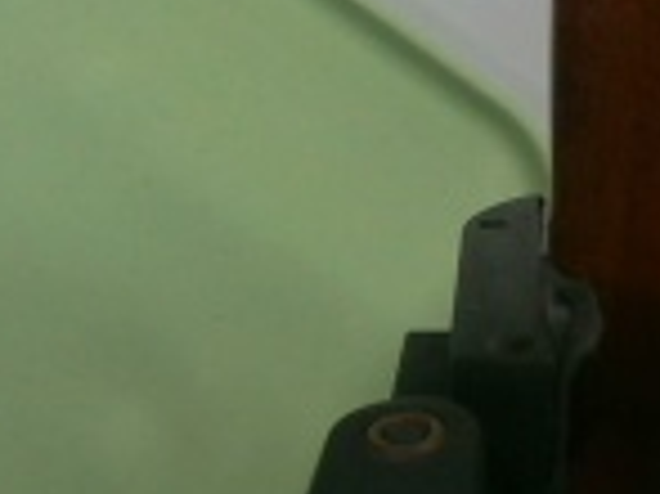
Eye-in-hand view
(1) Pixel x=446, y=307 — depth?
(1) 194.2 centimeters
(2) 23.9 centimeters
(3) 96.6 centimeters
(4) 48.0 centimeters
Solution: 2
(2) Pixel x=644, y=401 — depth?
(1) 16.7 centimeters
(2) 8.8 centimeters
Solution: 2
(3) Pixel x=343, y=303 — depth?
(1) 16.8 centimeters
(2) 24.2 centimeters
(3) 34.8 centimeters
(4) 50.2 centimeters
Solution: 2
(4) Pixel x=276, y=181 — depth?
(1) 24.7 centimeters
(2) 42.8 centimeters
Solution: 1
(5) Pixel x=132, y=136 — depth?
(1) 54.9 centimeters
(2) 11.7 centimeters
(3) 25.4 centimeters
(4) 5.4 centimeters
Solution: 3
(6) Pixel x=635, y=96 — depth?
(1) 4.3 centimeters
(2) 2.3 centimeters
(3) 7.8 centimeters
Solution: 3
